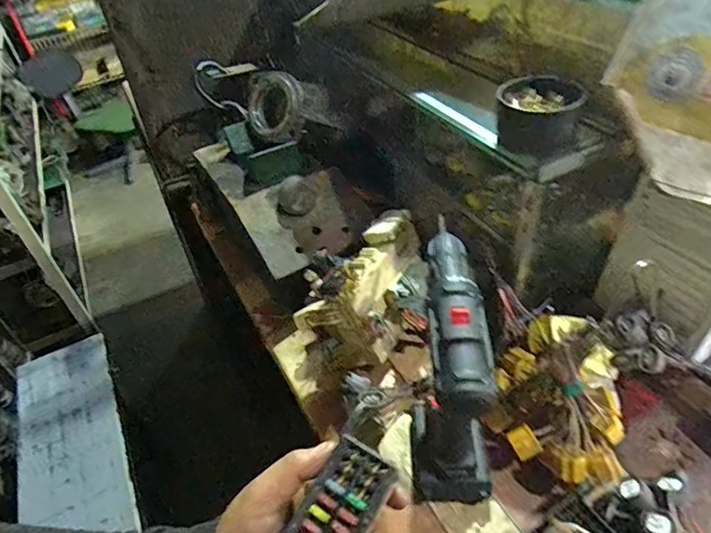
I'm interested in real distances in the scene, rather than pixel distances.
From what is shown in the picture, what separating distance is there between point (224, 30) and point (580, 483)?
3.095 feet

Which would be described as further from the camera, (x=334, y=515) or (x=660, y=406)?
(x=660, y=406)

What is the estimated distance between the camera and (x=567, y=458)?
484 mm

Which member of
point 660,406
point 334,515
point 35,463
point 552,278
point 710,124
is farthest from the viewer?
point 35,463

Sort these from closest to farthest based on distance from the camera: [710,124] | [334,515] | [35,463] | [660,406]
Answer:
[334,515]
[710,124]
[660,406]
[35,463]

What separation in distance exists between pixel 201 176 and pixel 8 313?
1.15 m

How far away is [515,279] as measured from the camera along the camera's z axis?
591mm

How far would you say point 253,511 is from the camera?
0.28m

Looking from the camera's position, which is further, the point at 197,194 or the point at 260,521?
the point at 197,194

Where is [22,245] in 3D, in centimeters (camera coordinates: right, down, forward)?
(-106.8, -6.7, 153.2)

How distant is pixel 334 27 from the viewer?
799 millimetres

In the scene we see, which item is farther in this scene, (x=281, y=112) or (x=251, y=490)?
(x=281, y=112)

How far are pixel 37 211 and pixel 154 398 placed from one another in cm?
85.0

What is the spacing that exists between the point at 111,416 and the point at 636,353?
97.9 centimetres

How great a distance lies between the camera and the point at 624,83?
46.3cm

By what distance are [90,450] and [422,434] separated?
0.79m

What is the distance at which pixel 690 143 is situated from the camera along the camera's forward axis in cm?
48.2

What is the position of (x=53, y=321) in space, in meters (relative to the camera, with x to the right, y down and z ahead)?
(-1.111, 0.204, 1.764)

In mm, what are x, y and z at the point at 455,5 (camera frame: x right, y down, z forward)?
(150, -394, 754)

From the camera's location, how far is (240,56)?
1004 mm

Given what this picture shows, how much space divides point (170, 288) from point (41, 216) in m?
0.55

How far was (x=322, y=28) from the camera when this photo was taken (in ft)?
2.68

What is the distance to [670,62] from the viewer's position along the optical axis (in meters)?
0.45
